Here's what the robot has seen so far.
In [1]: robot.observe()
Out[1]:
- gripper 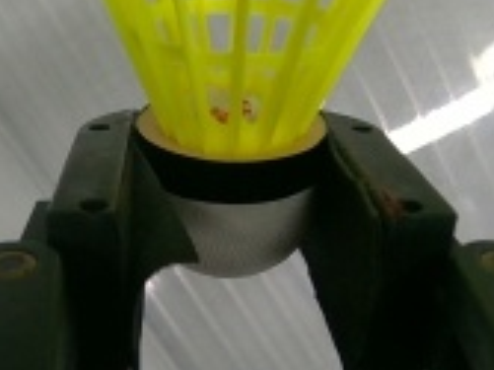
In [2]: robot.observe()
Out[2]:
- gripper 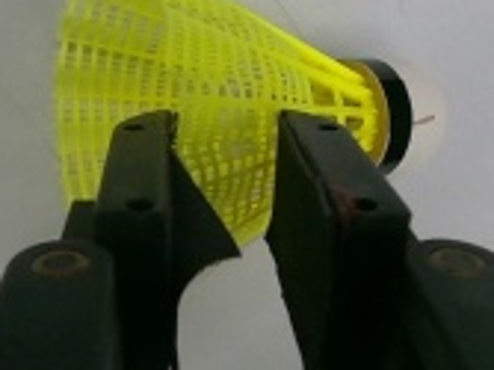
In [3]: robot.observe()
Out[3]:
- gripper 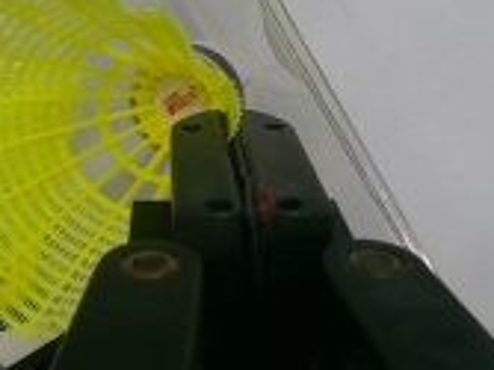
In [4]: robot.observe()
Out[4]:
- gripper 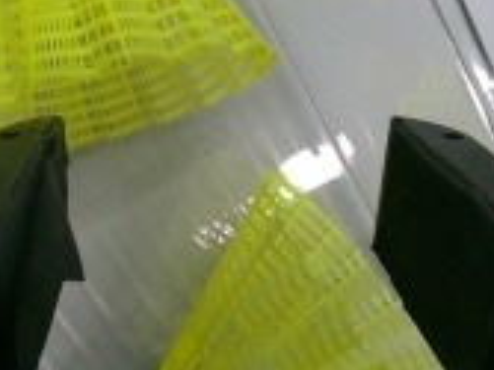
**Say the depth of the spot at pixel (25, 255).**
approx. 8.6 centimeters

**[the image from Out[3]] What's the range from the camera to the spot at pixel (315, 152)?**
approx. 19.6 centimeters

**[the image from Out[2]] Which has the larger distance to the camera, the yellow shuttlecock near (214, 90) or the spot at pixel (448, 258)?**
the yellow shuttlecock near (214, 90)

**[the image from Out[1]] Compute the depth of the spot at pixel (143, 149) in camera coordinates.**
approx. 9.8 centimeters

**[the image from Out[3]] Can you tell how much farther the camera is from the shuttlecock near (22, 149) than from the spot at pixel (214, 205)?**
approx. 7.2 centimeters

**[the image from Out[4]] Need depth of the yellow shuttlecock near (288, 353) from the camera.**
approx. 11.8 centimeters

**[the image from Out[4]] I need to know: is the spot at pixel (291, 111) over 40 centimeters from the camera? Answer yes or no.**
no

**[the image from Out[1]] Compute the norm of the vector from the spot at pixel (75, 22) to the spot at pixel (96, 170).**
approx. 9.2 centimeters

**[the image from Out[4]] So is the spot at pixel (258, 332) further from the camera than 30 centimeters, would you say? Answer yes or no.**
no

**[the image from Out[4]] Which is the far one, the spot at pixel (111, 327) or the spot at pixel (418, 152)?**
the spot at pixel (111, 327)

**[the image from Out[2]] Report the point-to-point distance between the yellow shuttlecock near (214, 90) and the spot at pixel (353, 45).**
approx. 5.6 centimeters

